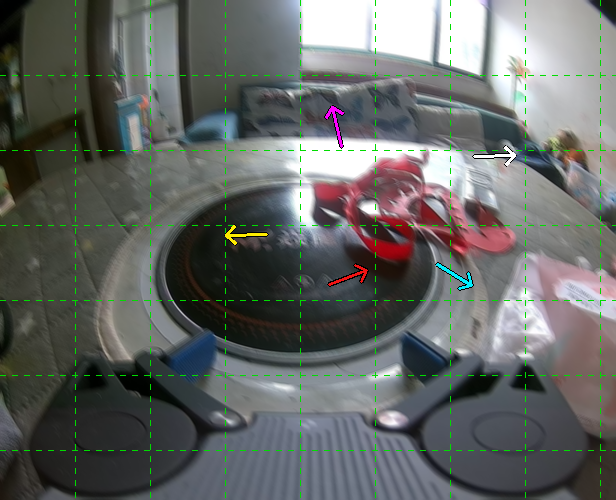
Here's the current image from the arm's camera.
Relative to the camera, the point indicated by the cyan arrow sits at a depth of nineteen centimetres.
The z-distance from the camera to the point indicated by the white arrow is one hundred fifty-seven centimetres.
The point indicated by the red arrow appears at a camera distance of twenty-one centimetres.
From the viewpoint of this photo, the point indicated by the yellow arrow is twenty-four centimetres away.
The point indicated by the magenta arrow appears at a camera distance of one hundred fifty-five centimetres.
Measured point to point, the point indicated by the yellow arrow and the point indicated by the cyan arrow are twenty centimetres apart.
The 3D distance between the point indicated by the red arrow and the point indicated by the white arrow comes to two hundred sixteen centimetres.
